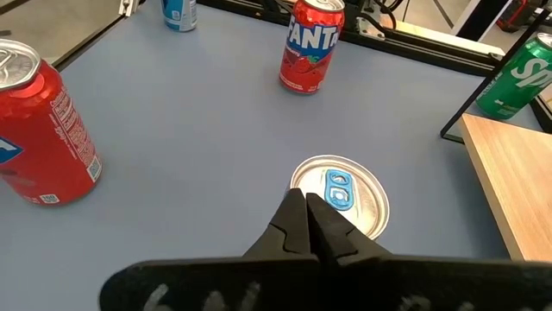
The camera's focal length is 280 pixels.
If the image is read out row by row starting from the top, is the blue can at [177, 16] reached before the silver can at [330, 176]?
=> yes
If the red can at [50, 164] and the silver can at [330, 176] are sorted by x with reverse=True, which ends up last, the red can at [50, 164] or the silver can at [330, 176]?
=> the red can
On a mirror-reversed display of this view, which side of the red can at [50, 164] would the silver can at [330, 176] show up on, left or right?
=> left
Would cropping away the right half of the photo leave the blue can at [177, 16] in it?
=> yes
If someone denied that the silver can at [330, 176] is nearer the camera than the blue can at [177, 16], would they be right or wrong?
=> wrong
